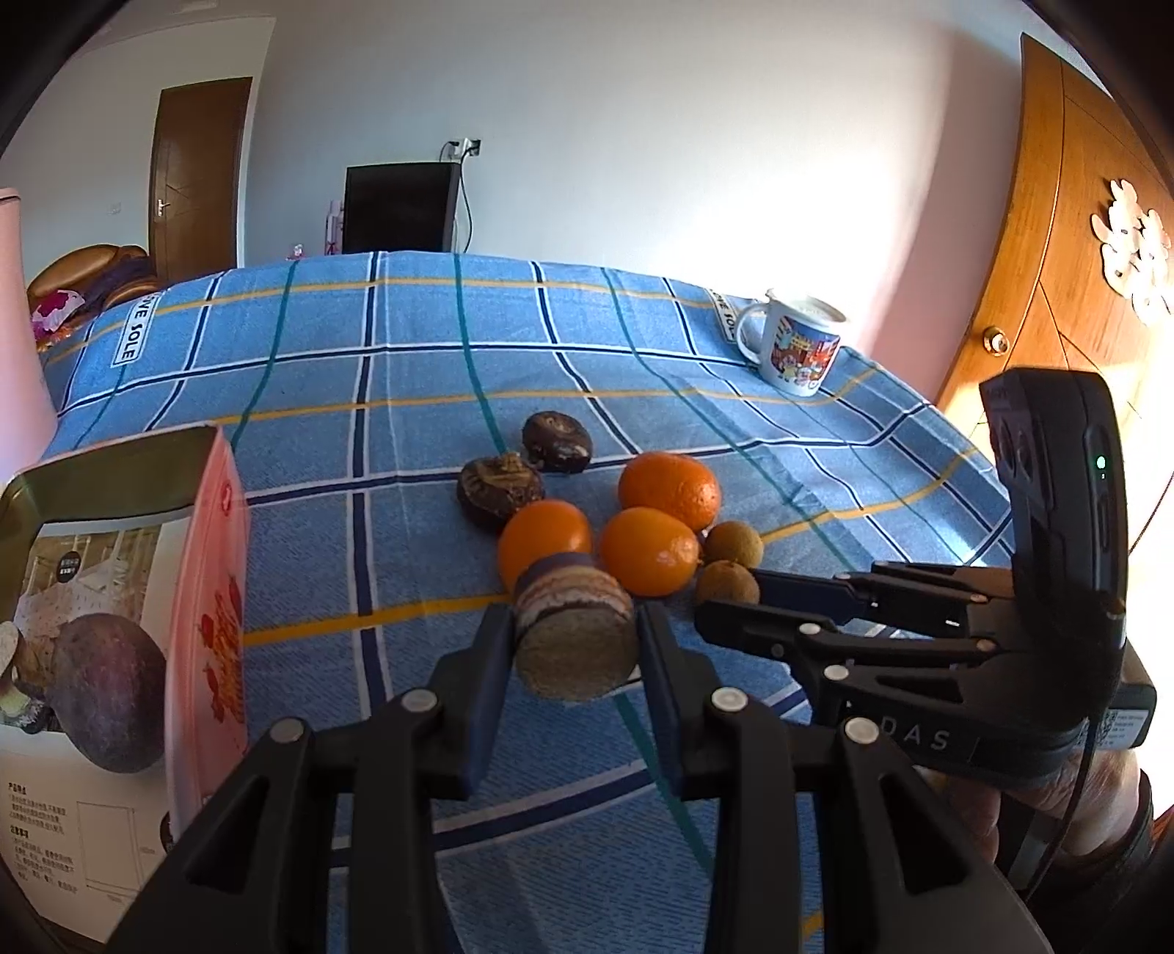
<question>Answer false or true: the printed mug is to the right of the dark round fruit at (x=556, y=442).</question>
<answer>true</answer>
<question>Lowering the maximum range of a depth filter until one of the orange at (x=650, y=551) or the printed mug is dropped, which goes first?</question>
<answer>the printed mug</answer>
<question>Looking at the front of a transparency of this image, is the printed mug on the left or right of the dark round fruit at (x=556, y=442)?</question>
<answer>right</answer>
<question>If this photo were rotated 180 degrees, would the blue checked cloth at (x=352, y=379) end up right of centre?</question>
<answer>yes</answer>
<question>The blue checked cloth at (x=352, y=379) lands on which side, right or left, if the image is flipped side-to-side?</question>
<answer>right</answer>
